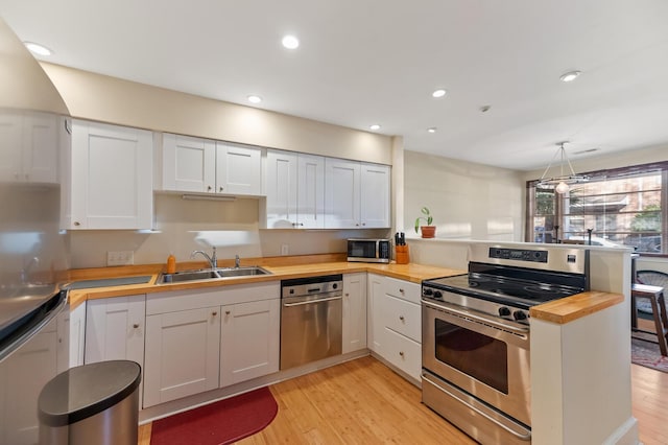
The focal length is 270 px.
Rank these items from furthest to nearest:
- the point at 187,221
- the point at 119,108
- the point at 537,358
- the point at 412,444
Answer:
the point at 187,221 > the point at 119,108 > the point at 412,444 > the point at 537,358

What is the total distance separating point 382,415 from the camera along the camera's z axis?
197 centimetres

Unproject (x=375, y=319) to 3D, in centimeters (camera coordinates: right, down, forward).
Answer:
(40, 95, 269)

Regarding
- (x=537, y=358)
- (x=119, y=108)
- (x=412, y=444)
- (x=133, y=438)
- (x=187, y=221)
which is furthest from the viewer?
(x=187, y=221)

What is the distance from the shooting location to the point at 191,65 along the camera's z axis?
1961 mm

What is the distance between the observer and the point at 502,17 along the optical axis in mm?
1503

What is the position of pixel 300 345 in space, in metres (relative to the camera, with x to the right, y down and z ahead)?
(-0.30, 1.08, 2.42)

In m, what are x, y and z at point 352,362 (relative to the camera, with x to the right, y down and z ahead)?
(0.18, 1.39, 2.71)

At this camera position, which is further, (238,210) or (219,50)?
(238,210)

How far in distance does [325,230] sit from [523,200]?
4.81 m

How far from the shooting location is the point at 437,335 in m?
2.00

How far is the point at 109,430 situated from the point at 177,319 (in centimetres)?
97

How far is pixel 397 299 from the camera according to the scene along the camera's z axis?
2.43 meters

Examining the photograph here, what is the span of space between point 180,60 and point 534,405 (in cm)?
298

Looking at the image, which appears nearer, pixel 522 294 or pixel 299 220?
pixel 522 294

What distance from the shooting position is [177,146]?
2305 mm

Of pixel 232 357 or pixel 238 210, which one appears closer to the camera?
pixel 232 357

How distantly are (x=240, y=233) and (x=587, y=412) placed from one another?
2811mm

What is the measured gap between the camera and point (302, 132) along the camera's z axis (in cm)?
288

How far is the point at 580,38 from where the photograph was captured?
65.7 inches

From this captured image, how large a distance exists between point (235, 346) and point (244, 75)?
210 centimetres

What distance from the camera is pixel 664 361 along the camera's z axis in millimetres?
2668

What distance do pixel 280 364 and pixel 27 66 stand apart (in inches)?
91.2
